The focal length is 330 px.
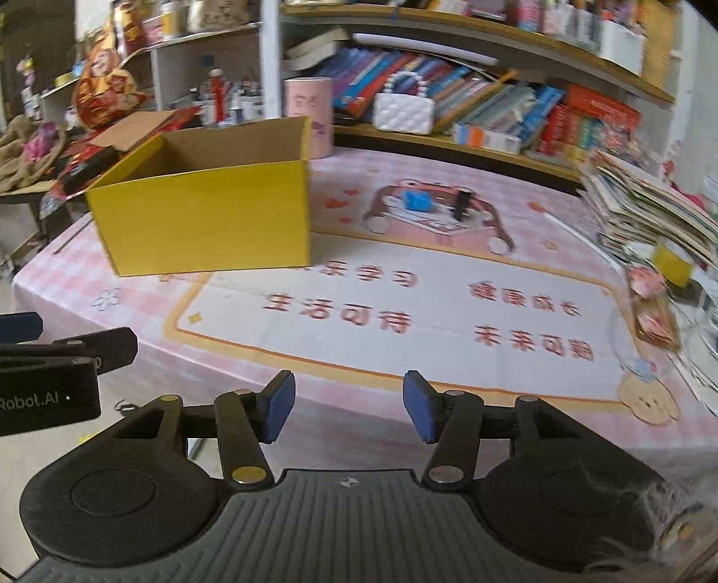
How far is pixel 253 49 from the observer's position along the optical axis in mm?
828

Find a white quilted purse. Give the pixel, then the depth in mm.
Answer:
(404,112), 641 mm

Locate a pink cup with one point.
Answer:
(312, 112)

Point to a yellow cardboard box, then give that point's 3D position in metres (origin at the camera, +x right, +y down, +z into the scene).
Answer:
(207, 221), at (-0.142, -0.077, 0.310)

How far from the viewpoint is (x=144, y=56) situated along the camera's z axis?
2.244ft

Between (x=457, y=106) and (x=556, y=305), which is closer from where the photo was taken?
(x=556, y=305)

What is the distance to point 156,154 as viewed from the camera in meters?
0.414

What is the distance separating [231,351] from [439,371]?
0.581ft

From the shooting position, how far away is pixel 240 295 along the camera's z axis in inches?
12.89

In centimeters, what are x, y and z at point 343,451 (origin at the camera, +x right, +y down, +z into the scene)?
(-0.4, 12.7, 25.8)

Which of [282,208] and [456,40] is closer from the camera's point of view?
[282,208]

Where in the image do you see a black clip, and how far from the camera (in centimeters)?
(463, 204), 44.5 centimeters

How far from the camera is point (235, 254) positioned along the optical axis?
34.2 centimetres

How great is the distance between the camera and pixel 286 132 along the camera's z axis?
45.1cm

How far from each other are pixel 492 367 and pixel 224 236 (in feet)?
0.946

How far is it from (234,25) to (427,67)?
47.3 centimetres

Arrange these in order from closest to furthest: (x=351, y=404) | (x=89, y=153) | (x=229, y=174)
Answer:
(x=351, y=404), (x=229, y=174), (x=89, y=153)

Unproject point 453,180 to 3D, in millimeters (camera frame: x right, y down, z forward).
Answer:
(199, -222, 583)

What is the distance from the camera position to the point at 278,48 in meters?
0.579

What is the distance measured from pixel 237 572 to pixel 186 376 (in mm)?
277

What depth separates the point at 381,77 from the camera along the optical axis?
25.72 inches
